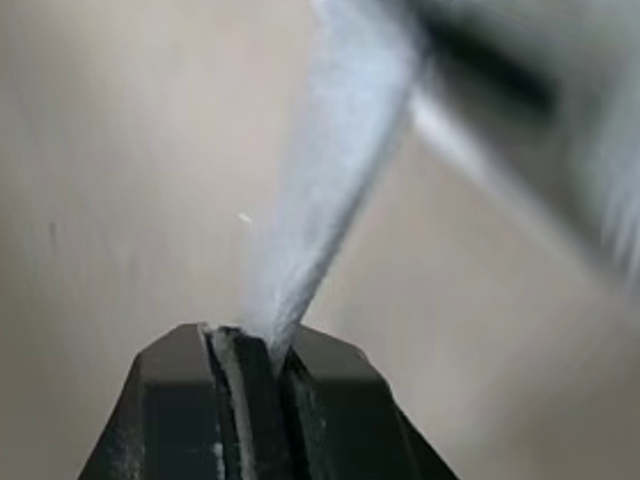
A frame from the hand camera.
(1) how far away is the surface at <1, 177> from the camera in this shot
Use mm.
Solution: Maybe 192 millimeters.
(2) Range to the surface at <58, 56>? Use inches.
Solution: Looks like 7.6 inches.
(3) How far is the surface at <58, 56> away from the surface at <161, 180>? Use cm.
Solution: ~4.8 centimeters
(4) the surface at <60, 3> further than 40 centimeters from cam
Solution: No
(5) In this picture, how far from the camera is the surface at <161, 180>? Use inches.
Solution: Looks like 6.6 inches.
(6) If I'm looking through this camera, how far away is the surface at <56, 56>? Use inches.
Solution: Maybe 7.6 inches.
